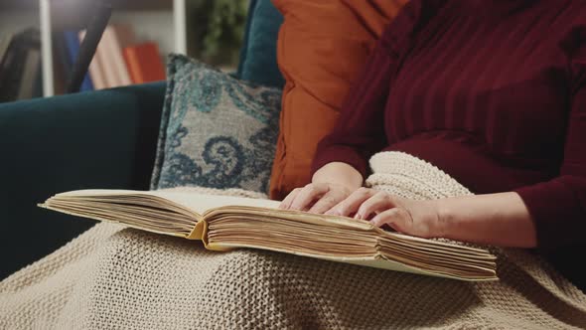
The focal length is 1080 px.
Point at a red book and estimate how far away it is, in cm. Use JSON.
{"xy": [144, 63], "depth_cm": 266.3}
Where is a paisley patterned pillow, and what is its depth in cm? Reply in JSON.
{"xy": [215, 129], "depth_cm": 158.3}
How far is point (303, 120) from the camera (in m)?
1.580
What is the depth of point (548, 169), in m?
1.299
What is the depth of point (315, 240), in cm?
101.2
